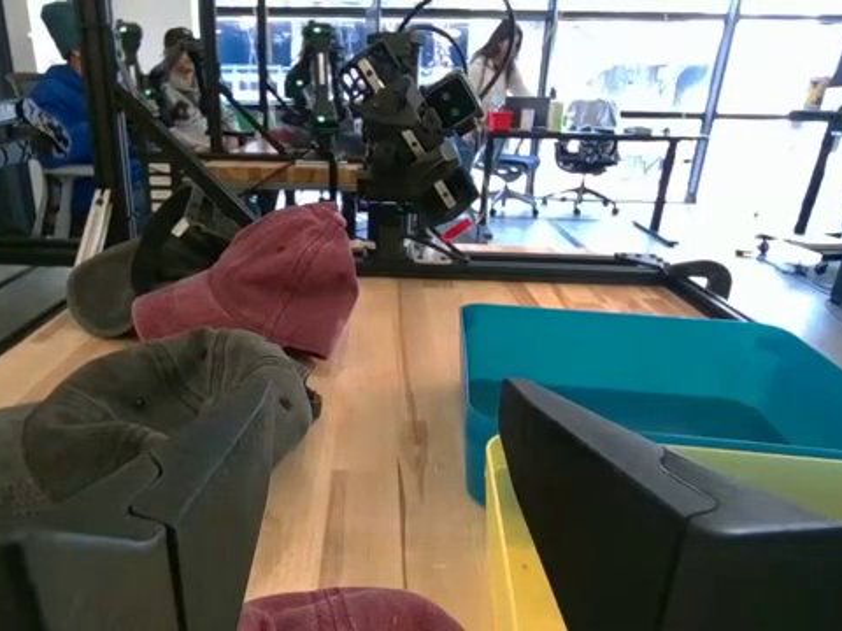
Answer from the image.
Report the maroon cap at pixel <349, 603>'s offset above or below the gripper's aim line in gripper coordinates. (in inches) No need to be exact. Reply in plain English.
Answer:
The gripper's vertical error to the maroon cap at pixel <349, 603>, expressed in its own frame, is 5 in down.
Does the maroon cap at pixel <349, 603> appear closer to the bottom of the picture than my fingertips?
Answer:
Yes.
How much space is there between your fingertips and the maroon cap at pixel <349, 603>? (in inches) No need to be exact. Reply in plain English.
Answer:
From the fingertips, the distance to the maroon cap at pixel <349, 603> comes to 6 in.
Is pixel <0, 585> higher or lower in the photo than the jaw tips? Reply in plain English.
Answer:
In the photo, pixel <0, 585> appears lower than the jaw tips.
